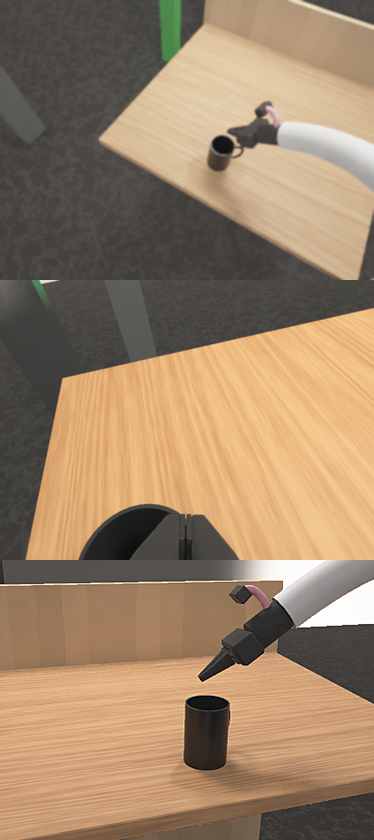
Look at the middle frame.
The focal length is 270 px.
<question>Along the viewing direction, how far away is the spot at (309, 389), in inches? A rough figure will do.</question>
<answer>about 15 inches</answer>
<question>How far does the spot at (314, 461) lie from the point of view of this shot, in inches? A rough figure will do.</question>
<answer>about 12 inches</answer>
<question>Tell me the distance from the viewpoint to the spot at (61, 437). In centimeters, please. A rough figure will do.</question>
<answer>about 39 centimeters</answer>
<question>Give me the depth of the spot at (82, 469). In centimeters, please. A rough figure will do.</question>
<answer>about 34 centimeters</answer>
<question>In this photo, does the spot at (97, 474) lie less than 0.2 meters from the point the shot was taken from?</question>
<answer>no</answer>
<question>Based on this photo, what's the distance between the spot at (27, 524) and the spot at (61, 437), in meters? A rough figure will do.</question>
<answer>about 1.16 meters</answer>
